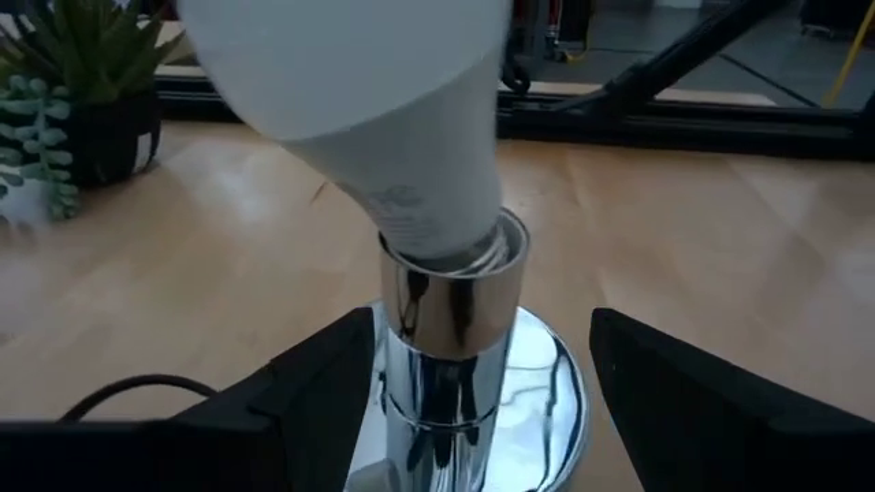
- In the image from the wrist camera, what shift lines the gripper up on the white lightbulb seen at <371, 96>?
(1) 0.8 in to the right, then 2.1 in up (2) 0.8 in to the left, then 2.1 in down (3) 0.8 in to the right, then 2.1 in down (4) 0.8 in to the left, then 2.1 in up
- 4
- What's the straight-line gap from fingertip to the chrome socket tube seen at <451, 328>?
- 0.3 in
